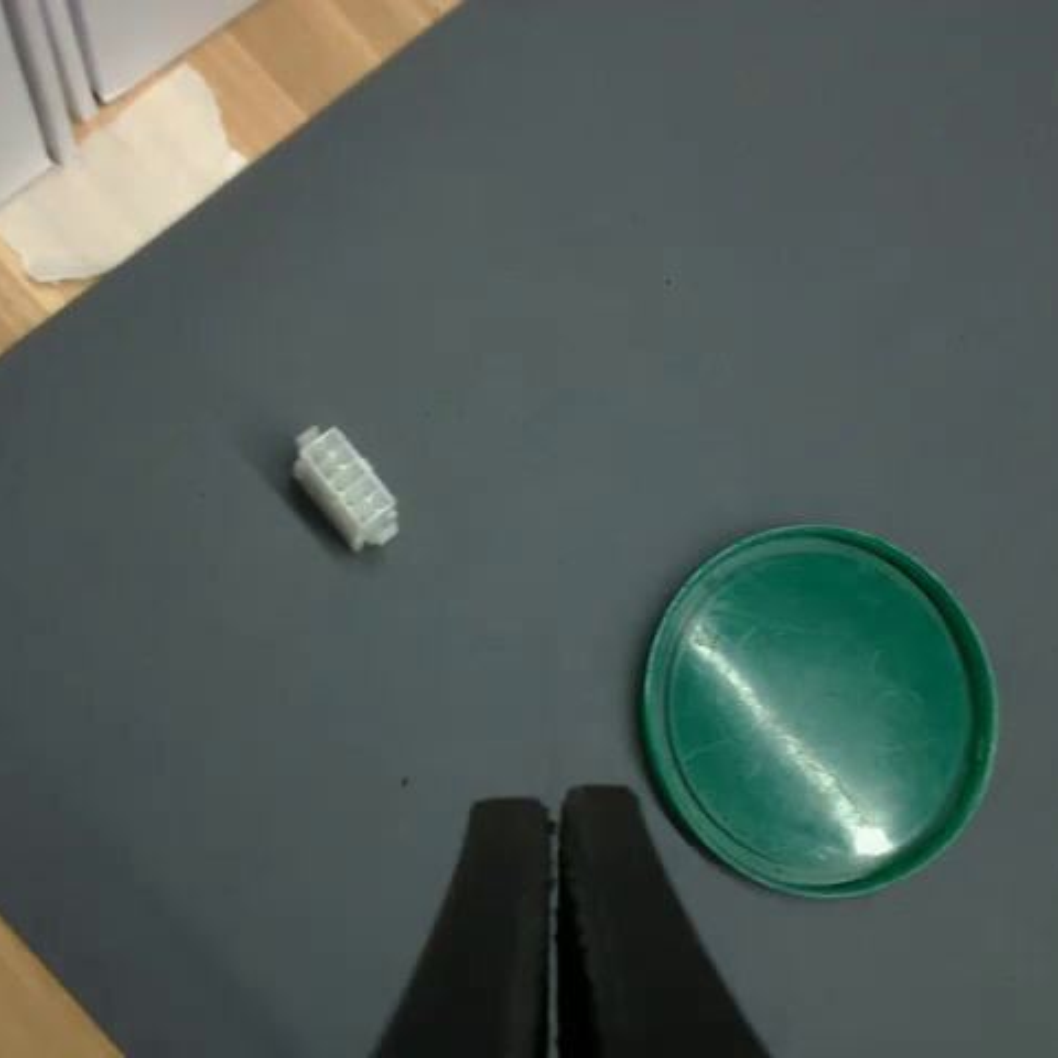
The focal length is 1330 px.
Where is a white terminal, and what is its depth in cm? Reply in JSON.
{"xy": [349, 488], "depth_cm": 30.3}
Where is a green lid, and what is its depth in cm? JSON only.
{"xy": [818, 702], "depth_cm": 31.9}
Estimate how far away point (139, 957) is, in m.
0.291
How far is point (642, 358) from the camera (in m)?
0.333
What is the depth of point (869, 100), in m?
0.354
